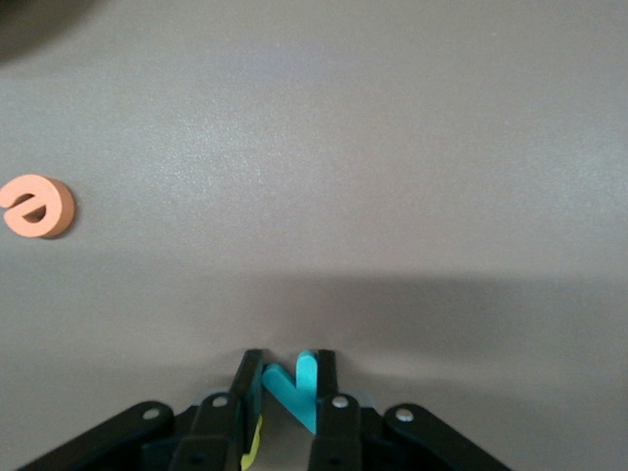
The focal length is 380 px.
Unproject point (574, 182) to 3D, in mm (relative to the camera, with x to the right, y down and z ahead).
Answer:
(107, -23, 155)

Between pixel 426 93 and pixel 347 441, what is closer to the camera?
pixel 347 441

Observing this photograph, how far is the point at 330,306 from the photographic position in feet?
0.522

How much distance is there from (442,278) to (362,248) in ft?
0.115

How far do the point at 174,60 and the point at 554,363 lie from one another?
20.4 cm

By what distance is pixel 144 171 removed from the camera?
0.527 ft

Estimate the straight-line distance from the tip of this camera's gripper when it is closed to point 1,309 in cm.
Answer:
12.9

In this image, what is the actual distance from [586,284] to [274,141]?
0.467ft

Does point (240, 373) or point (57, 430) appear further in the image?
point (57, 430)

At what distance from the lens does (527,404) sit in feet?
0.516

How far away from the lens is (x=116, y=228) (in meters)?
0.162

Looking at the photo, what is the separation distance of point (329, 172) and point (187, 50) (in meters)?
0.079

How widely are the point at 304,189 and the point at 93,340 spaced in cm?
11.2

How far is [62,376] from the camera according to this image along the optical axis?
0.164 m

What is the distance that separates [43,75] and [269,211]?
0.114 meters

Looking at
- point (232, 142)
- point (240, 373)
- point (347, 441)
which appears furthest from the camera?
point (232, 142)

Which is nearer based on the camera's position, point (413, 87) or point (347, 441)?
point (347, 441)

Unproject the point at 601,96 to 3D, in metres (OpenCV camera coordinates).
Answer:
(0.117, -0.058, 0.154)

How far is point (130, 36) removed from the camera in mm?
160

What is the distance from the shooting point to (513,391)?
157mm

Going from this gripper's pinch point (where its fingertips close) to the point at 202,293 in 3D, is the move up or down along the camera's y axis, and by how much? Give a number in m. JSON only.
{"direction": "up", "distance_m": 0.036}

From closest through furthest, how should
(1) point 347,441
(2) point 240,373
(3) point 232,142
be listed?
(1) point 347,441 → (2) point 240,373 → (3) point 232,142

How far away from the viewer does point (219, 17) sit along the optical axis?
15.9 cm

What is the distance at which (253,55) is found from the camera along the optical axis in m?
0.159

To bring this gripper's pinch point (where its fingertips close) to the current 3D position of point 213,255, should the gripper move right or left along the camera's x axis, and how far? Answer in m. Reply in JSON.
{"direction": "left", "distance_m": 0.033}

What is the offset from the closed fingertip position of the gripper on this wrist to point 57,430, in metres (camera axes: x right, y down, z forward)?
(-0.102, 0.025, 0.000)

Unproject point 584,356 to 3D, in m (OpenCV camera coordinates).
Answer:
(0.111, 0.050, 0.156)
